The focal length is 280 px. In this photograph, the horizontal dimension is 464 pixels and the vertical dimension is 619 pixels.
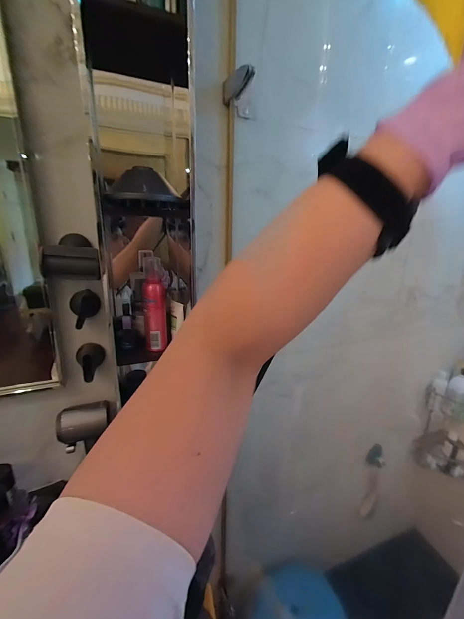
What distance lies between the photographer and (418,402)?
1.164 meters

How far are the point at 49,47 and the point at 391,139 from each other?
611 millimetres

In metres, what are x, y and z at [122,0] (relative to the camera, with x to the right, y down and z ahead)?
(-0.156, -0.440, 0.397)

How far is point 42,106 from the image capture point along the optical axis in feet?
1.610

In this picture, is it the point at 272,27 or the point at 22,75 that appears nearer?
the point at 22,75

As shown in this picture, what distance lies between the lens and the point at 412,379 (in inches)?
45.26

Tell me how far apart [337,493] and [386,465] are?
0.238m

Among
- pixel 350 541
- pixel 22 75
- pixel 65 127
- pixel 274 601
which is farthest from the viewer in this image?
pixel 350 541

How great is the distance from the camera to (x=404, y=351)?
111.0 centimetres

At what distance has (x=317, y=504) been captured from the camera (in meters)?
1.130

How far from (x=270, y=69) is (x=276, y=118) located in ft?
0.289

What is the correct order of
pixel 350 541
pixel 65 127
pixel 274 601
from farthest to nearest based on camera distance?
pixel 350 541 > pixel 274 601 > pixel 65 127

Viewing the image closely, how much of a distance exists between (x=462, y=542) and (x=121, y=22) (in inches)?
74.88

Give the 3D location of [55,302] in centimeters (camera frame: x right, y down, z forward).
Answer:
(-34.9, -1.4, 54.9)

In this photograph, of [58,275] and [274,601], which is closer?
[58,275]

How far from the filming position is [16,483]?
23.43 inches

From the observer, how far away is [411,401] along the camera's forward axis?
1161 millimetres

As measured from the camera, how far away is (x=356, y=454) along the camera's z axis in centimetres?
114.1

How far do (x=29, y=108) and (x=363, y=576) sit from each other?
1828 millimetres

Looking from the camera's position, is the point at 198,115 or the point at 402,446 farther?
the point at 402,446

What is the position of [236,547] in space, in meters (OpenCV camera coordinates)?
(0.016, 0.885, 1.032)

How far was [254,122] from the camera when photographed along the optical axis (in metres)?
0.614

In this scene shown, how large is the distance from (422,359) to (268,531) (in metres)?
0.924
